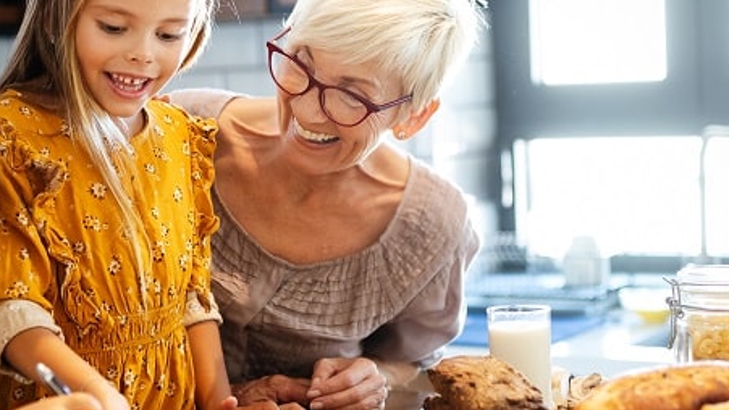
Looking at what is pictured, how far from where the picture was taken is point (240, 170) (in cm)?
277

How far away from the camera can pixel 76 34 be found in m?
2.22

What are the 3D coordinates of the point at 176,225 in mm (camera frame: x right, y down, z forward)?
(-286, 31, 2388)

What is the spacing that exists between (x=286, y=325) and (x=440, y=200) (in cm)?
37

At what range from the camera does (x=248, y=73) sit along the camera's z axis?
4.63m

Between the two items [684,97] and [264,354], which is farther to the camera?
[684,97]

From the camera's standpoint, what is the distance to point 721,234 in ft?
16.1

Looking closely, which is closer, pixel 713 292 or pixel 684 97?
pixel 713 292

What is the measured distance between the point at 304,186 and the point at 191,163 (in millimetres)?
318

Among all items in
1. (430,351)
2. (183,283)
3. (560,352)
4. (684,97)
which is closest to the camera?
(183,283)

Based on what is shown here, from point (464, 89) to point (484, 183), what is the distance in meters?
0.39

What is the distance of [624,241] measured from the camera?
507 centimetres

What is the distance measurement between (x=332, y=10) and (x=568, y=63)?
2.76m

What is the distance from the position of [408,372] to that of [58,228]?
83 cm

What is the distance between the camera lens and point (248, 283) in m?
2.66

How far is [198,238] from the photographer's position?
2484 mm

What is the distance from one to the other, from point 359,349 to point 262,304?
0.70ft

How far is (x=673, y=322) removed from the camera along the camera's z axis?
220cm

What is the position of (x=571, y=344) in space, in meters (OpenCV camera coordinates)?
(0.52, 0.35, 4.02)

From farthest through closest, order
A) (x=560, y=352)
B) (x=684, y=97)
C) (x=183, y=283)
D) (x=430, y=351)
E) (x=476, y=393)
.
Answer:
(x=684, y=97) > (x=560, y=352) > (x=430, y=351) > (x=183, y=283) > (x=476, y=393)

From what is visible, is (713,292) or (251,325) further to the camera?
(251,325)

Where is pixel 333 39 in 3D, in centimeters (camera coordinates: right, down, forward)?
(-5, -26, 252)

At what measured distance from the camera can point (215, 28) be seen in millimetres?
4573
